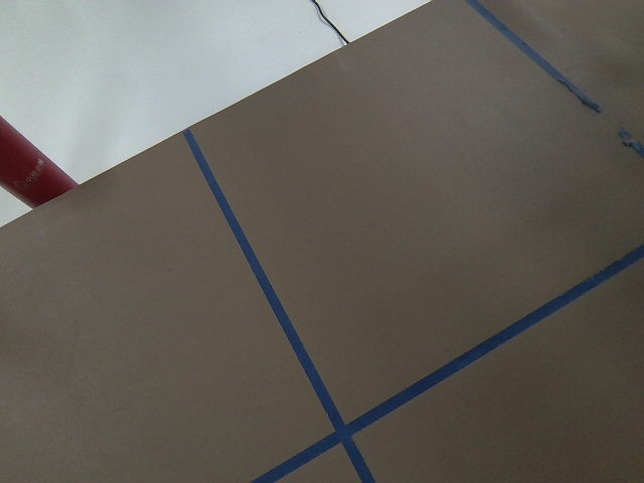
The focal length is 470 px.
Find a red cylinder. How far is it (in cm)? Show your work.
Position in the image: (30, 175)
Endpoints: (6, 188), (38, 151)
Span in the image = √((38 − 6)² + (188 − 151)²) = 49 px
Real span ≈ 5.9 cm
Depth = focal length × real span / span in the image = 470 × 5.9 / 49 = 56.6 cm
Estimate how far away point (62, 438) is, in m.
0.44
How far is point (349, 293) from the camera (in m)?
0.46
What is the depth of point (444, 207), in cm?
48.4
